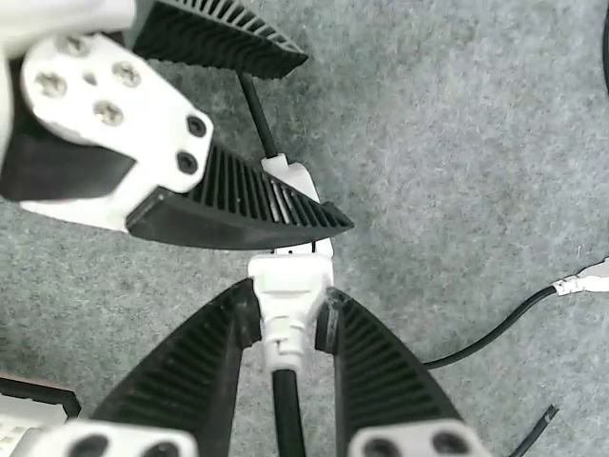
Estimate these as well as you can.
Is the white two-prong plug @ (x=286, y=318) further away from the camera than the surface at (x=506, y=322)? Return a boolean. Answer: false
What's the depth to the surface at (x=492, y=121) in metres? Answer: 0.228 m
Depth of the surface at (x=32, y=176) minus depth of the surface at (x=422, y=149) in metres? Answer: -0.140 m
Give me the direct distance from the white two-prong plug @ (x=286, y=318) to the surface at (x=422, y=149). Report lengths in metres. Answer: 0.144 m
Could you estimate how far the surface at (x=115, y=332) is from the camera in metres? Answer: 0.233 m
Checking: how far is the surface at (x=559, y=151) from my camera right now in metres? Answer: 0.239 m
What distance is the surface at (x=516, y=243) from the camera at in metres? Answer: 0.253 m
